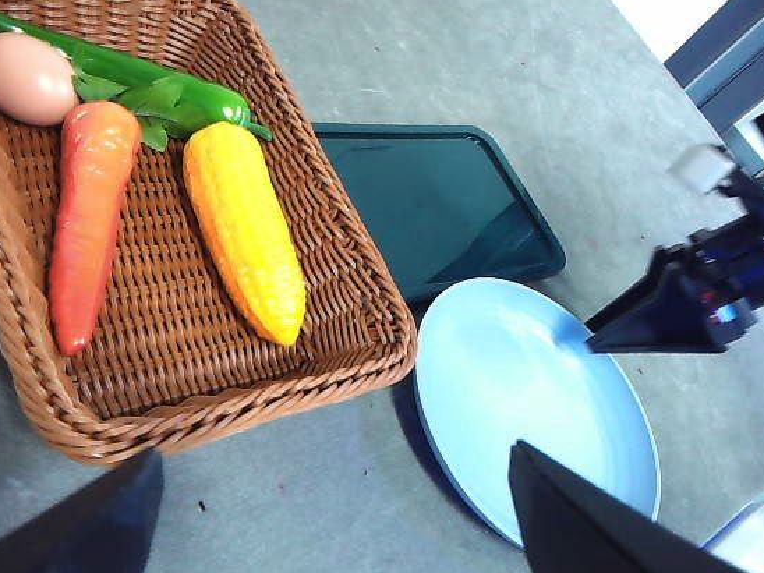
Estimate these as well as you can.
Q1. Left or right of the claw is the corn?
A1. left

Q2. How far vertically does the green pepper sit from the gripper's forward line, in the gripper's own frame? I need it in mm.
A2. up 52 millimetres

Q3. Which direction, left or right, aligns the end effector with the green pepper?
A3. left

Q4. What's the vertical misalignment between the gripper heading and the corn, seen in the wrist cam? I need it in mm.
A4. up 10 millimetres

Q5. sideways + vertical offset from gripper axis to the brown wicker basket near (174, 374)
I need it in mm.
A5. left 86 millimetres and down 77 millimetres

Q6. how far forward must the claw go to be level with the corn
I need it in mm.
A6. approximately 251 millimetres

